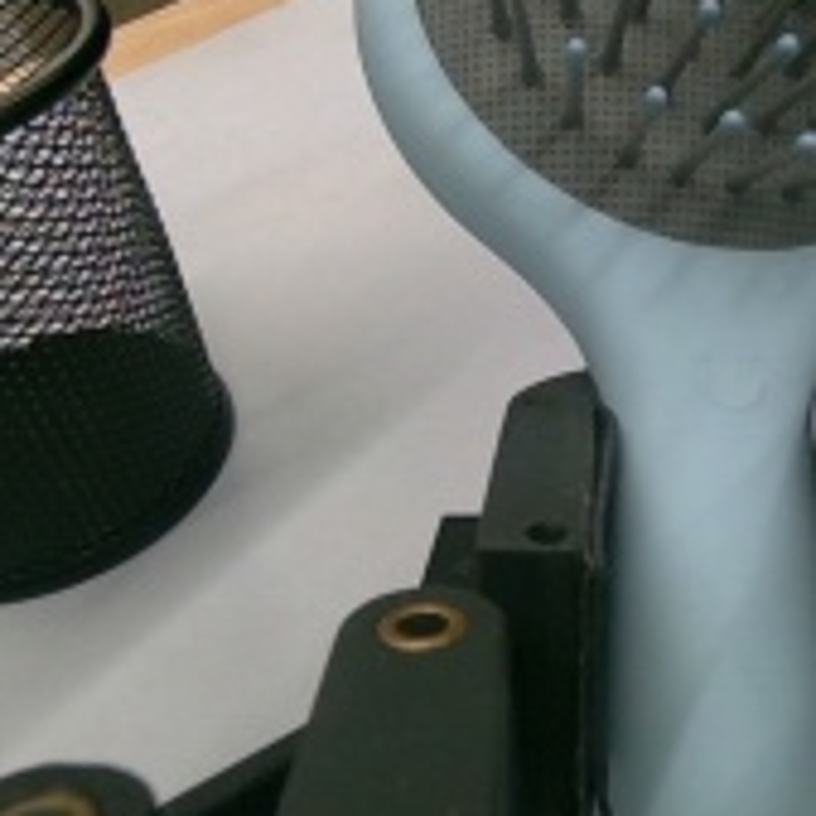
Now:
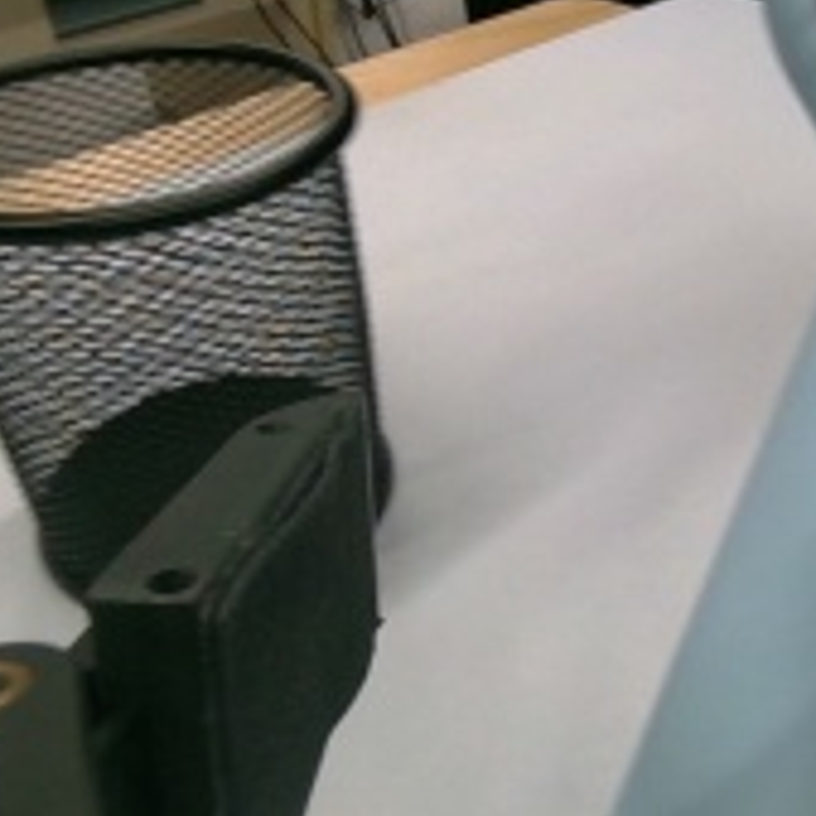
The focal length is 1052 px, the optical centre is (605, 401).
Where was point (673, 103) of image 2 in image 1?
hidden
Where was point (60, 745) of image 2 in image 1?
on the gripper
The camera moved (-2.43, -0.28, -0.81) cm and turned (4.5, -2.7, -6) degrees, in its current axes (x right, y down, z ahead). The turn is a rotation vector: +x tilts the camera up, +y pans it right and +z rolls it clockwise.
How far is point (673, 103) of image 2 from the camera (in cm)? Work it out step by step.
Same point in image 1: hidden, so can't triangulate
Depth by eye ~ 45.3 cm
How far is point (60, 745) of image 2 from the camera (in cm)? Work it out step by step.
Same point in image 1: it moves with the camera, so can't triangulate
Depth by eye ~ 6.0 cm
